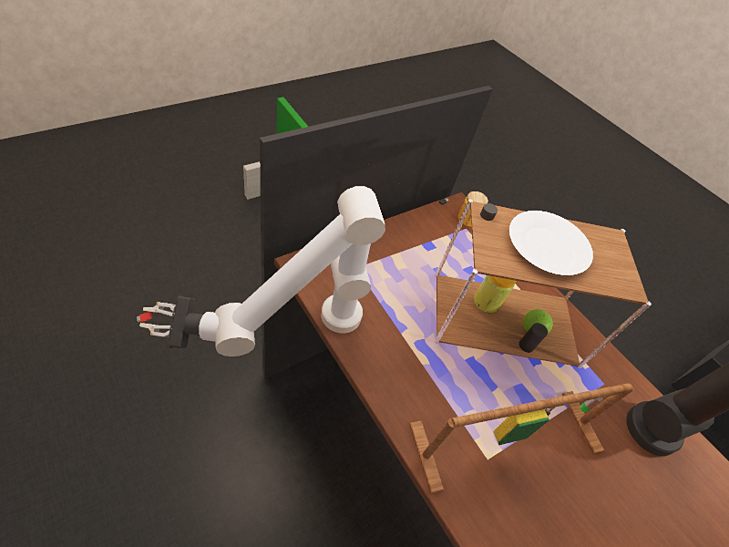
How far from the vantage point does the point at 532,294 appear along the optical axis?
4.754 feet

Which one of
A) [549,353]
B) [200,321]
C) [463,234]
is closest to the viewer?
[200,321]

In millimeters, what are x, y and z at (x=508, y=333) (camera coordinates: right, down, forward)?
(409, 170, 1343)

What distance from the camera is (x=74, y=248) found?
2.343m

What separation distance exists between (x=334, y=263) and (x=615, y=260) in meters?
0.684

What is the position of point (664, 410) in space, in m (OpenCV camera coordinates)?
(0.712, 0.325, 1.118)

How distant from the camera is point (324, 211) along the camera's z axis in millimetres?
1437

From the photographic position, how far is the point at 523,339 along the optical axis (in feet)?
4.268

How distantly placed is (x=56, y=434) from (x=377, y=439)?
1.251 metres

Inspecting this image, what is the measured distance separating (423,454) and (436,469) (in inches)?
1.63

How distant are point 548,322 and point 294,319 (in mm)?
942

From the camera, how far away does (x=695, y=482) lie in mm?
1161

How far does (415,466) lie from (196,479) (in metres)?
1.091

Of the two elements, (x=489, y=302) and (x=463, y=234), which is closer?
(x=489, y=302)

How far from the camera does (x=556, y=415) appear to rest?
121.4 centimetres

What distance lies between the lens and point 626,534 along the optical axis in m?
1.057

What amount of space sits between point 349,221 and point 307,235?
55.1 cm

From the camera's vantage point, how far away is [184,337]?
3.551 feet

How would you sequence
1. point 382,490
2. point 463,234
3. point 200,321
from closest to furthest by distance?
point 200,321, point 463,234, point 382,490

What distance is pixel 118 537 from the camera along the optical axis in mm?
1635

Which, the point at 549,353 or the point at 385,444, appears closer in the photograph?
the point at 549,353

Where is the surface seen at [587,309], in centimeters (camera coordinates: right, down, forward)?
(124.8, 20.2, 264.2)
